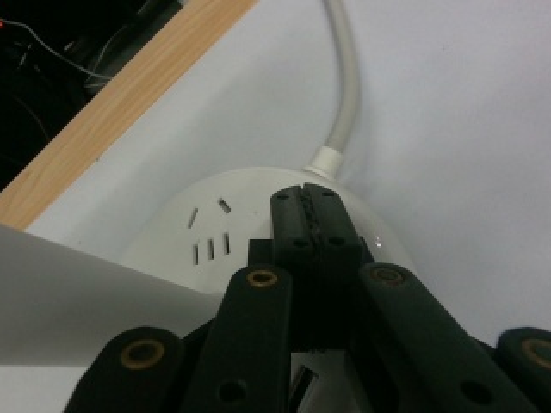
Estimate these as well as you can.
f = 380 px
What's the difference between how far the point at 185,35 is and how far the round white socket hub located at 195,233 is from the camera in cm?
14.0 centimeters
the camera and the point at 434,322 less than 10 centimeters apart?
Yes
Do you think the point at 262,298 or the point at 527,81 is closer to the camera?
The point at 262,298
From where this photo was taken, how far away is the point at 522,205 in cm?
11.7 centimeters
Along the viewing direction, how far away is the point at 216,124 in cm?
19.4 centimeters
How far away from the viewer does the point at 438,93 sit in cm?
14.4 centimeters
